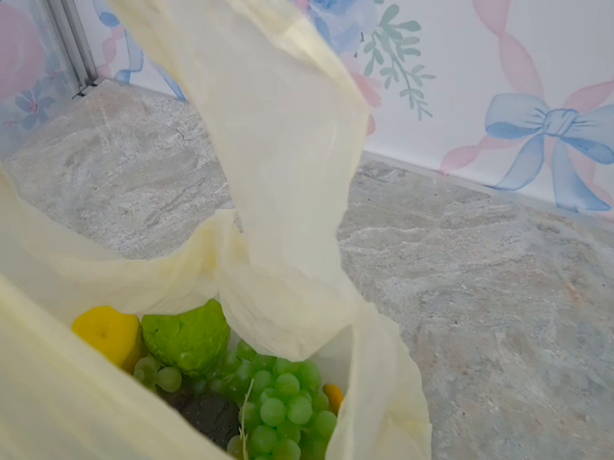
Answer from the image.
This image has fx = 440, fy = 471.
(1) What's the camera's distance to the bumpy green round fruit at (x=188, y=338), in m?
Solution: ~0.346 meters.
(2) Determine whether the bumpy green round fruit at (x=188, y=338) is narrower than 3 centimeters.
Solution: No.
